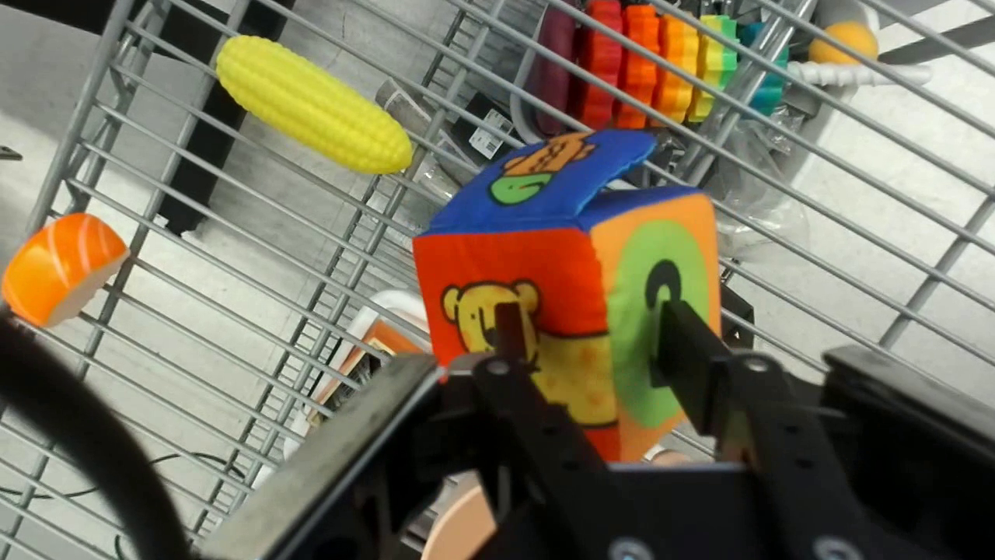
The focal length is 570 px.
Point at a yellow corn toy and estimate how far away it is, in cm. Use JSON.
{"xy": [311, 105], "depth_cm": 23.5}
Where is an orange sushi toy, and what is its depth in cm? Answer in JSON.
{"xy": [64, 269], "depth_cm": 25.4}
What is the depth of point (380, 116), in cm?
24.2
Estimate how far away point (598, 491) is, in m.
0.081
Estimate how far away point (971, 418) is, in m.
0.107
